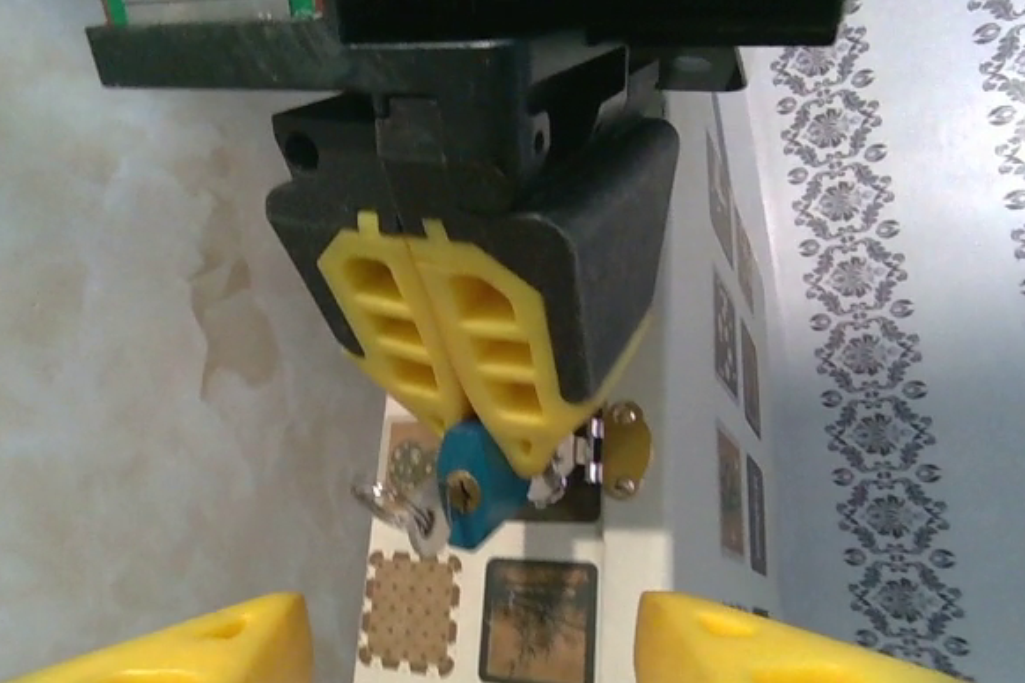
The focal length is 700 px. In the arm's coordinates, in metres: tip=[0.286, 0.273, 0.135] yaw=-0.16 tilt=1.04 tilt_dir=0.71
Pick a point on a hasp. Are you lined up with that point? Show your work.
Hasp: pixel (627, 451)
Going straight down, the gripper lands at: (107, 596)
Gap right in the picture ~ 0.056 m
Gap up in the picture ~ 0.030 m
Picture right, in the arm's axes = (cos(yaw), sin(yaw)) = (cos(-0.16), sin(-0.16)) = (0.987, -0.159)
Picture up, in the arm's axes = (-sin(yaw), cos(yaw)) = (0.159, 0.987)
Move = gap right * picture right + gap up * picture up = 0.056 * (0.987, -0.159) + 0.030 * (0.159, 0.987) = (0.060, 0.021) m
New position = tip + move = (0.286, 0.273) + (0.060, 0.021) = (0.346, 0.294) m
Distance to move = sqrt(0.060**2 + 0.021**2) = 0.064 m
Lined up (within 0.02 m)? 0.064 >= 0.02, so no
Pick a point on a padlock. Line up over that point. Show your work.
Padlock: pixel (474, 497)
Going straight down, the gripper lands at: (107, 596)
Gap right in the picture ~ 0.026 m
Gap up in the picture ~ 0.020 m
Picture right, in the arm's axes = (cos(yaw), sin(yaw)) = (cos(-0.16), sin(-0.16)) = (0.987, -0.159)
Picture up, in the arm's axes = (-sin(yaw), cos(yaw)) = (0.159, 0.987)
Move = gap right * picture right + gap up * picture up = 0.026 * (0.987, -0.159) + 0.020 * (0.159, 0.987) = (0.029, 0.016) m
New position = tip + move = (0.286, 0.273) + (0.029, 0.016) = (0.315, 0.289) m
Distance to move = sqrt(0.029**2 + 0.016**2) = 0.033 m
Lined up to begin with (within 0.02 m)? 0.033 >= 0.02, so no
